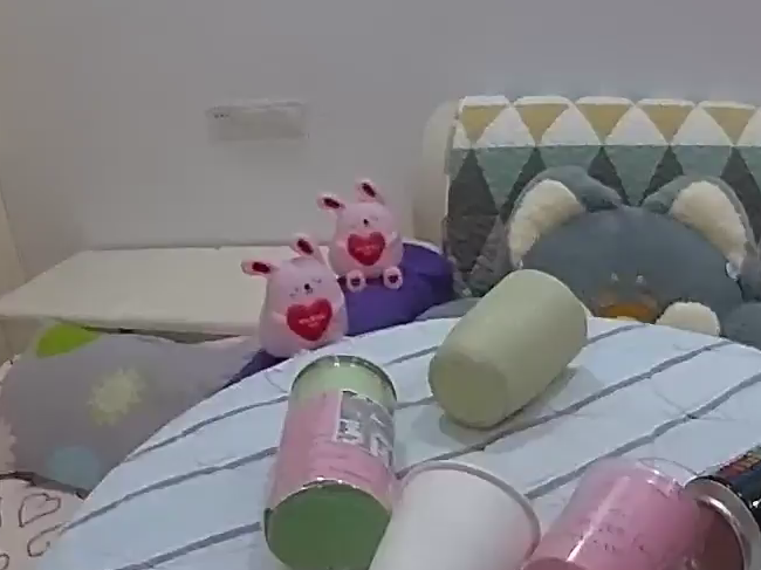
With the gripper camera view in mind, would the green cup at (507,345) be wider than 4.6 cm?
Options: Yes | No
Yes

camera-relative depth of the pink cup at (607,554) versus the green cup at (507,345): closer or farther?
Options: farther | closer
closer

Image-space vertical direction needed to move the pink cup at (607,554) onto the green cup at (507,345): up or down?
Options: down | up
up

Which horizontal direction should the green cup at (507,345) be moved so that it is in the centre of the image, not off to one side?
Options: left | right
left

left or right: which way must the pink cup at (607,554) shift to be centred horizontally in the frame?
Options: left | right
left

